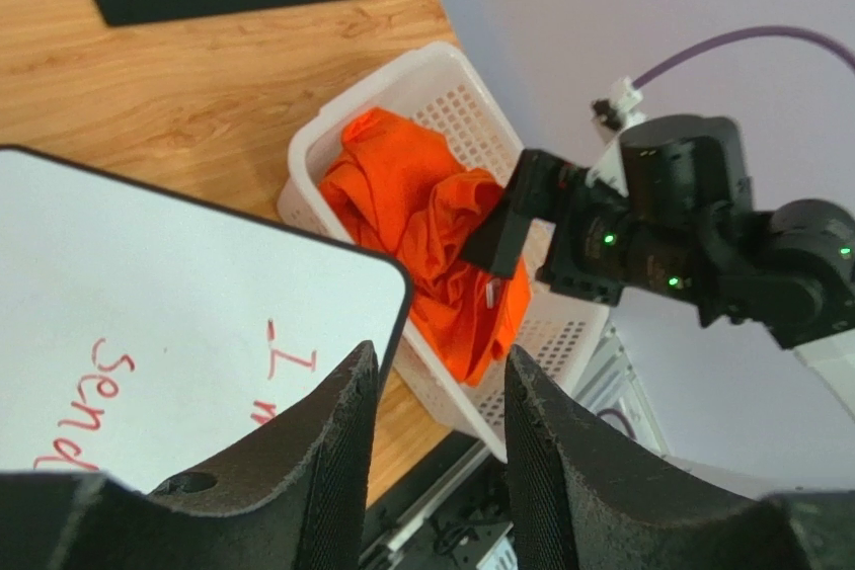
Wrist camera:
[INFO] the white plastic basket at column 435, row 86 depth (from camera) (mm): 674
